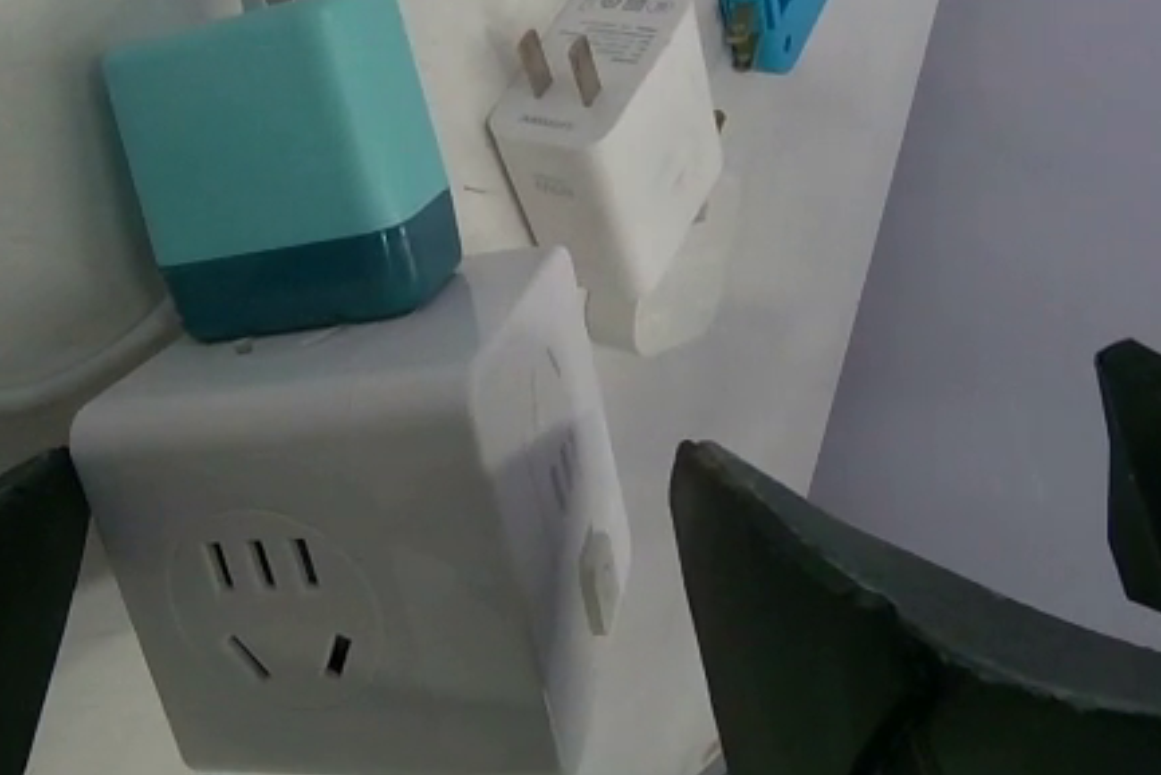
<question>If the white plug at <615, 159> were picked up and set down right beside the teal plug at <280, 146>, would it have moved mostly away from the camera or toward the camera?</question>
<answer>Toward the camera.</answer>
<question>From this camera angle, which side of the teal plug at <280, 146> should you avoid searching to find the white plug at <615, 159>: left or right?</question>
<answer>Left.</answer>
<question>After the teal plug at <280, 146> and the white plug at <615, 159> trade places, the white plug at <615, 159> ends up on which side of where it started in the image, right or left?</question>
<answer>Left.</answer>
